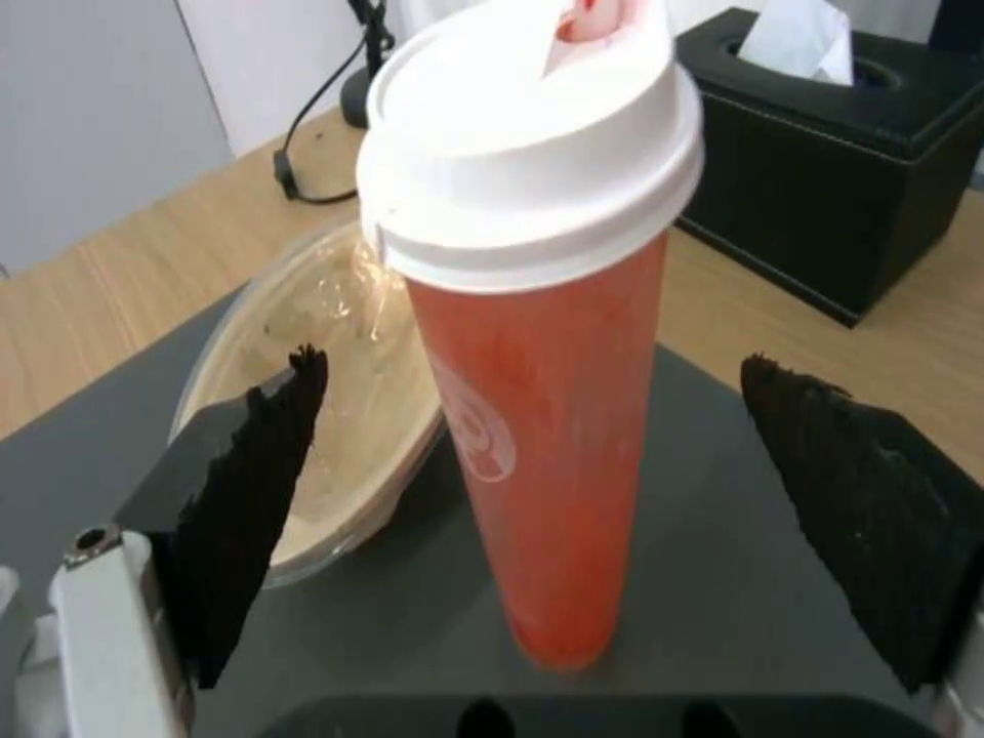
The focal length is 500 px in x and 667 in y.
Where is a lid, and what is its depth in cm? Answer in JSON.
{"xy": [528, 157], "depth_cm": 10.0}
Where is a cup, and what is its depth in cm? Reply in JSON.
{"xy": [524, 191], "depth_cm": 10.0}
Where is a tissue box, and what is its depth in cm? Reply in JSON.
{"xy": [831, 186], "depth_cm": 30.6}
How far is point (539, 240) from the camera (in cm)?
9.8
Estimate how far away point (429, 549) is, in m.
0.27
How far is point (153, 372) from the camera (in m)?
0.40
